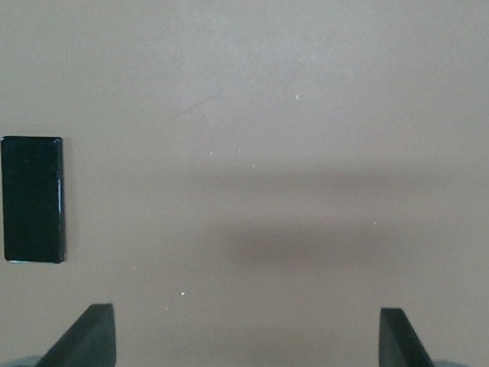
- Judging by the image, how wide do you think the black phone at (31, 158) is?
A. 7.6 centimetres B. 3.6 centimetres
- A
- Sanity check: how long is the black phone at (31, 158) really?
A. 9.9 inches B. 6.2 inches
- B
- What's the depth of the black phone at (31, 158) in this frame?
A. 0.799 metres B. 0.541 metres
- B
